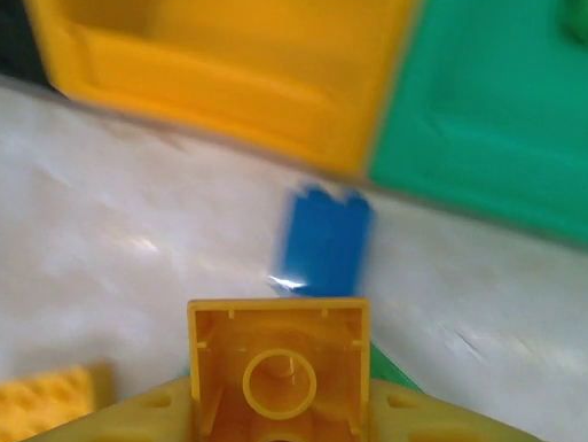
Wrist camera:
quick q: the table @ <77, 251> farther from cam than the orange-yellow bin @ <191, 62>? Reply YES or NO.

YES

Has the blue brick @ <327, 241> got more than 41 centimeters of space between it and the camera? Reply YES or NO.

NO

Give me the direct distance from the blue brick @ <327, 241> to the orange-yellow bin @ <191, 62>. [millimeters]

78 millimeters

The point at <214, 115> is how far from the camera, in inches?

6.2 inches

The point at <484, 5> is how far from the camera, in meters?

0.185 meters

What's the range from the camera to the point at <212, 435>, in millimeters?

80 millimeters

